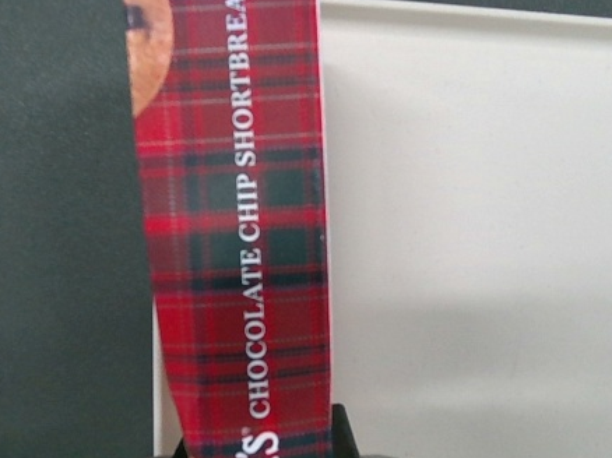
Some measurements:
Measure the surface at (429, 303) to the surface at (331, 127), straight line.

83 mm

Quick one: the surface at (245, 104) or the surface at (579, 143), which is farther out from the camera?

the surface at (579, 143)

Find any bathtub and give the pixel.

no bathtub in this image

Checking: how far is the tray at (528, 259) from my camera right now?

232 mm

